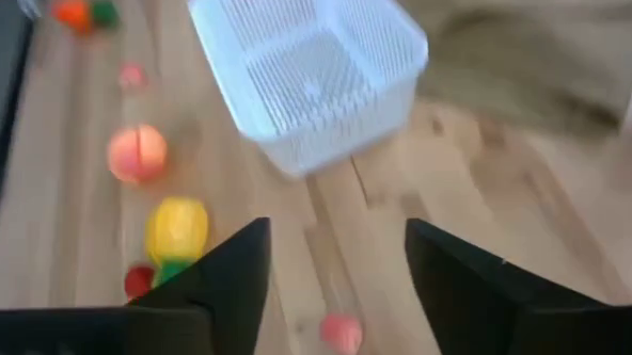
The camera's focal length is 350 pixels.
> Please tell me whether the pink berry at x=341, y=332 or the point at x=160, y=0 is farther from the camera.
the point at x=160, y=0
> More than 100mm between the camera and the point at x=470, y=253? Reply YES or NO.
NO
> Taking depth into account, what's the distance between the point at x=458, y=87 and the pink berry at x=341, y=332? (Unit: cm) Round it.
approx. 24cm
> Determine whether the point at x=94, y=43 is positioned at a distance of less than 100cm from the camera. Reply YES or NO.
YES
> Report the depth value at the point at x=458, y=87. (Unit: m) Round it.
approx. 0.32m
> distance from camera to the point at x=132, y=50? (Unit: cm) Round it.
approx. 43cm
